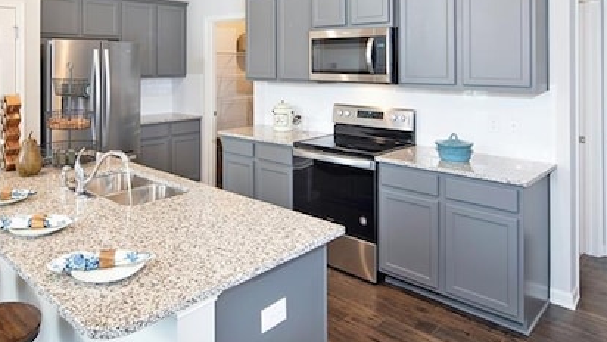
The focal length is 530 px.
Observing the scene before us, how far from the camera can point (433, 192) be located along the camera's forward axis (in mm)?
3372

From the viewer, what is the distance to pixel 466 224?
3246 mm

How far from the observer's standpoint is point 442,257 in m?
3.39

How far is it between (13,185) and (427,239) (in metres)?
2.47

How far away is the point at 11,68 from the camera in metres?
4.23

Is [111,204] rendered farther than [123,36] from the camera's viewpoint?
No

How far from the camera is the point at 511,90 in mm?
3308

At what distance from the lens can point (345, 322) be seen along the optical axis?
319 centimetres

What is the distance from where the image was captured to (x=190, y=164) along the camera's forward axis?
6.01 m

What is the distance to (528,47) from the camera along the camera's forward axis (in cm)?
322

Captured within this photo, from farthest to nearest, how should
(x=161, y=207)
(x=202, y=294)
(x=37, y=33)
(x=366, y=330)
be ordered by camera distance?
(x=37, y=33) > (x=366, y=330) > (x=161, y=207) > (x=202, y=294)

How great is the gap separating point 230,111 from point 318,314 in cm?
463

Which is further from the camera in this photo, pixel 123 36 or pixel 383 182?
pixel 123 36

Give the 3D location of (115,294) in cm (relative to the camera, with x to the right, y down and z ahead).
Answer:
(-51, 33, 137)

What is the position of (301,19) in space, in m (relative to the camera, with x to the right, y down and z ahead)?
(-0.03, -1.25, 4.44)

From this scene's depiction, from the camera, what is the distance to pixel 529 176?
3.07m

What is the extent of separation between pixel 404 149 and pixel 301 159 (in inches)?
31.4

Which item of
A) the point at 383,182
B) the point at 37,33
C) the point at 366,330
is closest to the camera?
the point at 366,330

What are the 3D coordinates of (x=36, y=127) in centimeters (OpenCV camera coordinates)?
(-234, -38, 446)

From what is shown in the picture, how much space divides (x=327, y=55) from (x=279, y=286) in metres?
2.75

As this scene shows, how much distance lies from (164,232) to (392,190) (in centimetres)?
200

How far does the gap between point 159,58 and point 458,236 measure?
4.00 metres
